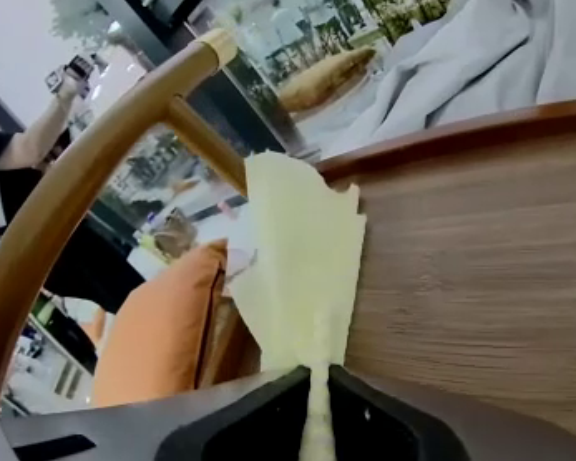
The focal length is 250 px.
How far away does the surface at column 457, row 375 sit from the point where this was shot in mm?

Approx. 69 mm.

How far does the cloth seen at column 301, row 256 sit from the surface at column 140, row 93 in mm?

Approx. 130 mm.

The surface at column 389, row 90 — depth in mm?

Approx. 453 mm.

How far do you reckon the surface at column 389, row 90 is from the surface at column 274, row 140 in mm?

Approx. 423 mm.

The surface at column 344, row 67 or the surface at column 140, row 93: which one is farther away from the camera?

The surface at column 344, row 67.

